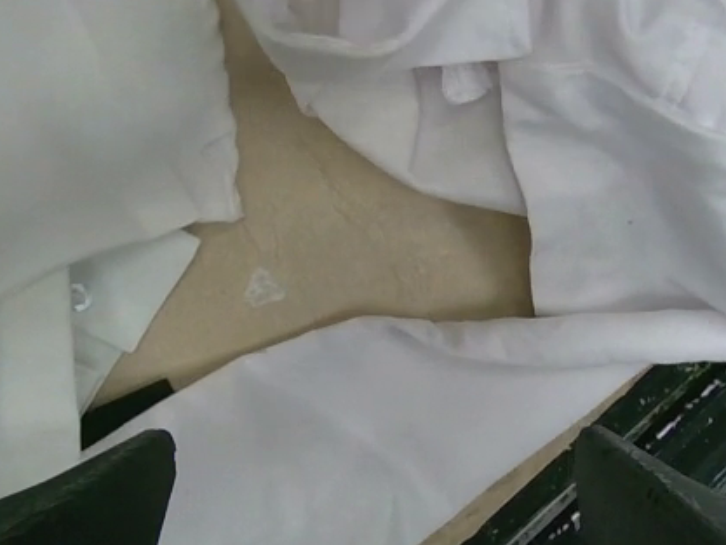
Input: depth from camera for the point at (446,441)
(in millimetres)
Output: Depth: 326 millimetres.
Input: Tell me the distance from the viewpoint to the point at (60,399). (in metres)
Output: Somewhere near 0.219 metres.
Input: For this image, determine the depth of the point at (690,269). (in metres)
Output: Roughly 0.278 metres.
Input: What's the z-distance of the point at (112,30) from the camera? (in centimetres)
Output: Depth: 24.1 centimetres.
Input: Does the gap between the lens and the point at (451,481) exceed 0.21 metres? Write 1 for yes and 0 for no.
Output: 1
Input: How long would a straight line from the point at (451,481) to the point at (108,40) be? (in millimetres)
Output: About 244 millimetres, straight-line.
